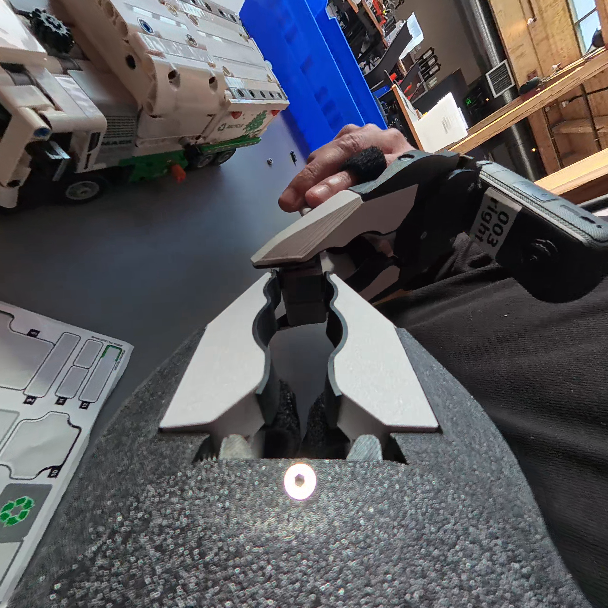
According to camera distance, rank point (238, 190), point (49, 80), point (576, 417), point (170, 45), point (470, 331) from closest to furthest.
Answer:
point (49, 80) → point (170, 45) → point (576, 417) → point (470, 331) → point (238, 190)

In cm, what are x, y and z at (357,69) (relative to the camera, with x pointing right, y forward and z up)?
(11.3, 53.9, 49.5)

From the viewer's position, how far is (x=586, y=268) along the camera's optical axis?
124 mm

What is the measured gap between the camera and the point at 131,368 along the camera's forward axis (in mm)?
160

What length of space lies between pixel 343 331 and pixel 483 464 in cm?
5.3

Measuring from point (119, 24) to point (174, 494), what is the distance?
7.47 inches

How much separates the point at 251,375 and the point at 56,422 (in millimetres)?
125

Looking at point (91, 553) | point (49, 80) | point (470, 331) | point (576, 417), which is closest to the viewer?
point (91, 553)

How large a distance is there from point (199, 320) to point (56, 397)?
0.09 metres

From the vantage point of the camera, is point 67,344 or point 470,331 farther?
point 470,331

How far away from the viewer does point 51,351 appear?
135mm

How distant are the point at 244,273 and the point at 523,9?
24.514 feet

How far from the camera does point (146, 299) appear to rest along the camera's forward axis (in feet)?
0.59

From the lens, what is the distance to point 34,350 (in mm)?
131

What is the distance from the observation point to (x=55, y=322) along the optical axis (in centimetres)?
14.0

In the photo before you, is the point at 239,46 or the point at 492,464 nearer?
the point at 492,464

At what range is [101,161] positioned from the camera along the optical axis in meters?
0.14

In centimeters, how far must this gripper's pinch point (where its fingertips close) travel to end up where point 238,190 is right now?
19.2

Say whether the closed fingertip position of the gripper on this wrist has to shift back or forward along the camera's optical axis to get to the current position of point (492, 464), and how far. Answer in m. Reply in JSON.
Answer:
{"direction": "back", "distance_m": 0.096}

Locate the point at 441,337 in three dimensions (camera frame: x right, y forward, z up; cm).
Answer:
(14.6, 27.1, -3.5)

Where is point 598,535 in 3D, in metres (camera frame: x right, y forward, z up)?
(0.178, 0.154, -0.140)

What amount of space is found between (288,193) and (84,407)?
0.539 feet

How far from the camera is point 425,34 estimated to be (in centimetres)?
471.3

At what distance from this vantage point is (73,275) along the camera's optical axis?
0.501 feet

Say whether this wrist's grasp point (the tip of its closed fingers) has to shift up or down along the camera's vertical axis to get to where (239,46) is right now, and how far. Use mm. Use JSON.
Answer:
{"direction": "up", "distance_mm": 192}

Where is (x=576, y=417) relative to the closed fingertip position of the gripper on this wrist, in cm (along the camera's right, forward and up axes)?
(19.8, 3.3, -9.7)
